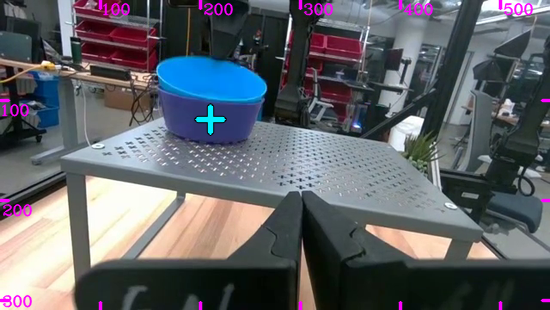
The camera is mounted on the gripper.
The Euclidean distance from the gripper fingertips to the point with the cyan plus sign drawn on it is 7.0 in.
